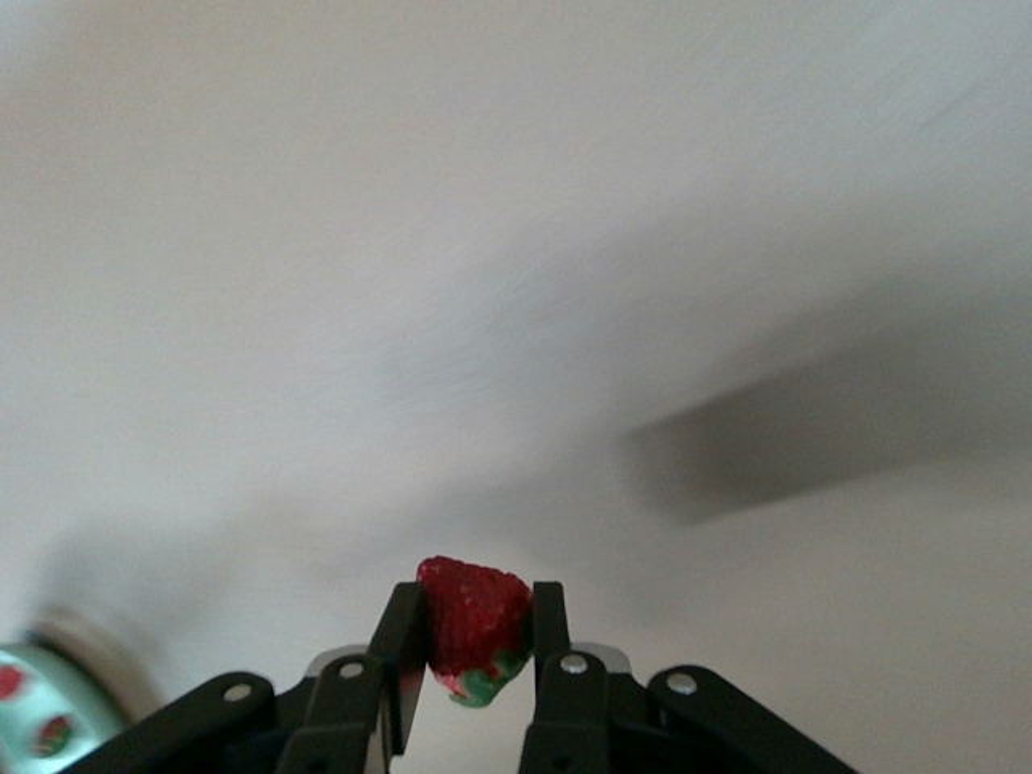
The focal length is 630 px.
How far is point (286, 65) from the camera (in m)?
0.211
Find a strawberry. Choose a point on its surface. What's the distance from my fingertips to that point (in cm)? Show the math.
Where the fingertips would meet: at (479, 616), depth ~ 16.4 cm
Strawberry: at (473, 631), depth ~ 14.6 cm
Forward = object depth - fingertip depth = 14.6 - 16.4 = -1.8 cm
Right of the fingertips ~ 0.0 cm
Down from the fingertips ~ -0.3 cm
Straight-line distance = sqrt(forward**2 + right**2 + down**2) = sqrt((-1.8)**2 + 0.0**2 + (-0.3)**2) = 1.8 cm
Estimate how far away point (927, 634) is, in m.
0.179
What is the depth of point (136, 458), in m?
0.336
